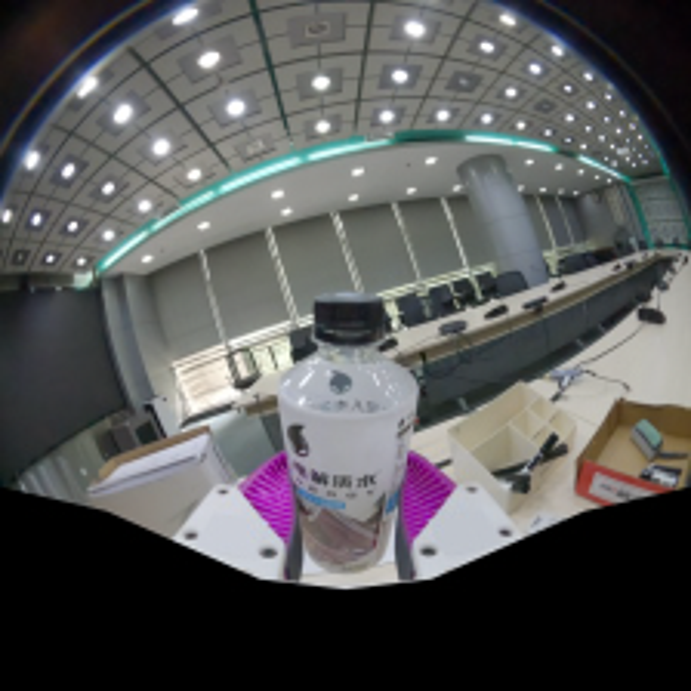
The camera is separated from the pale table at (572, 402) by 0.48 m.
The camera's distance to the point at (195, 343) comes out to 4.68 m.
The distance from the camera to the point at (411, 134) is 2.72 m.
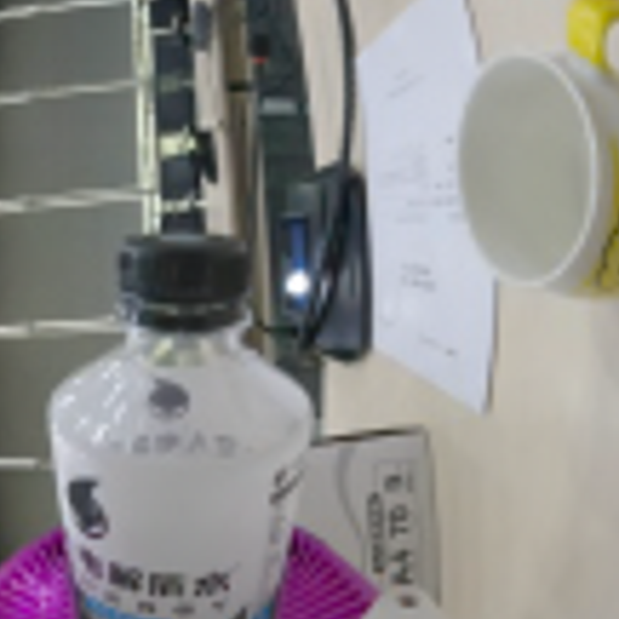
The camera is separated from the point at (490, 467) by 0.31 m.
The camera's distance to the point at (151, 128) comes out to 5.02 m.
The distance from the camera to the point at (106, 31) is 4.93 m.
